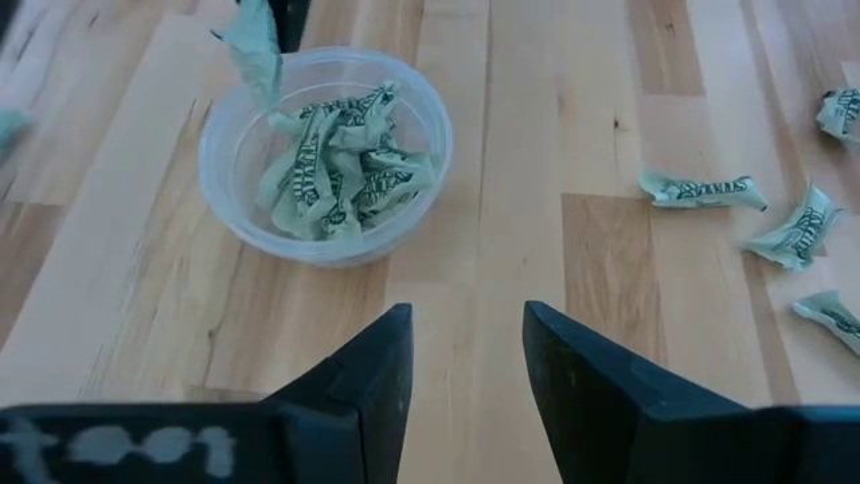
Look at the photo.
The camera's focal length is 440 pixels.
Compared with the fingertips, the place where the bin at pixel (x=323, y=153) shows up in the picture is higher.
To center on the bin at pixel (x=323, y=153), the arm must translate left.
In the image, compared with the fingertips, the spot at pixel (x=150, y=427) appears lower.
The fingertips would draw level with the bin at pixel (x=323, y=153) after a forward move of 9.2 cm.
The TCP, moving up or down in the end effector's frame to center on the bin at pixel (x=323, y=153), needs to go 2.9 cm up.
